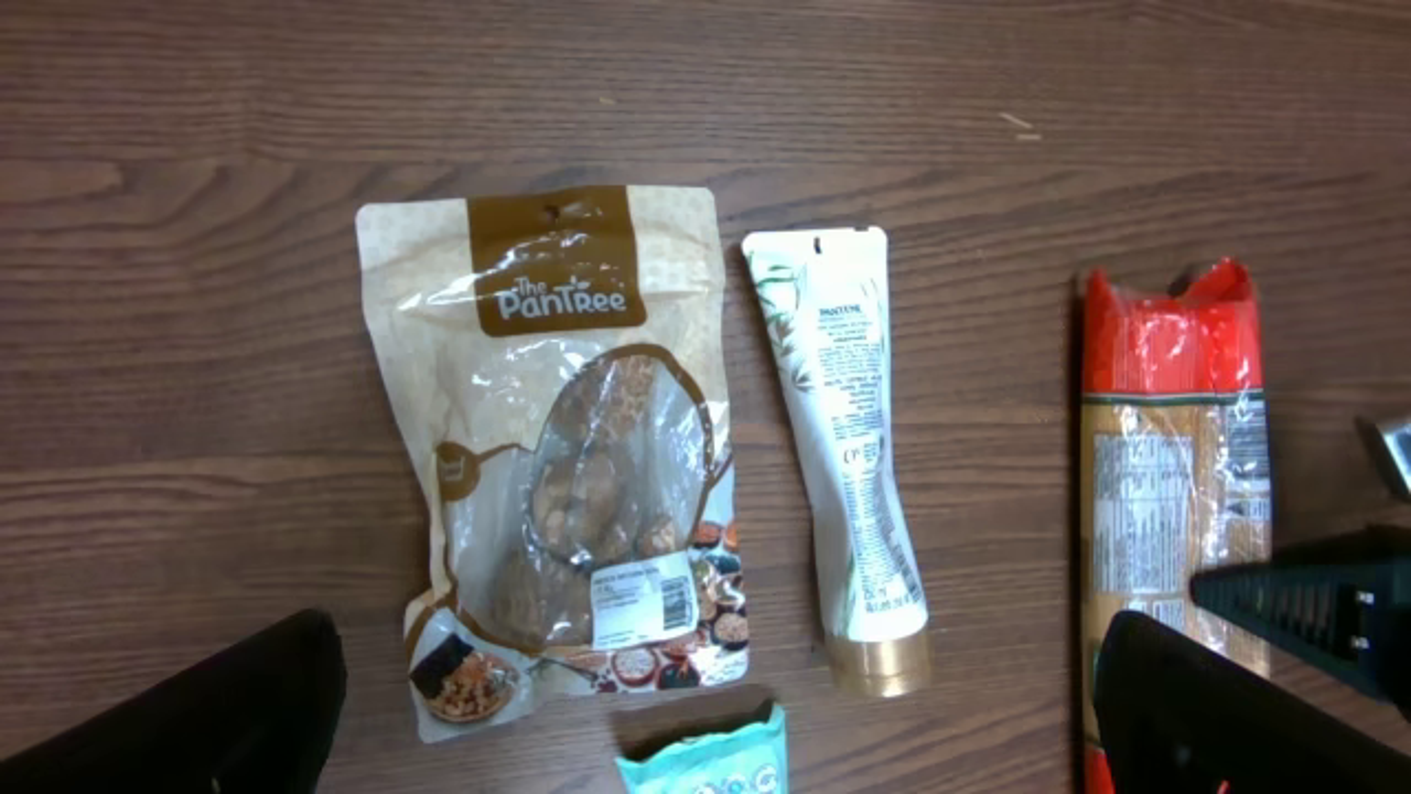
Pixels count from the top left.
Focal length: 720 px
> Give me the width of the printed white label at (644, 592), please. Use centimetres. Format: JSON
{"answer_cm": 4.6}
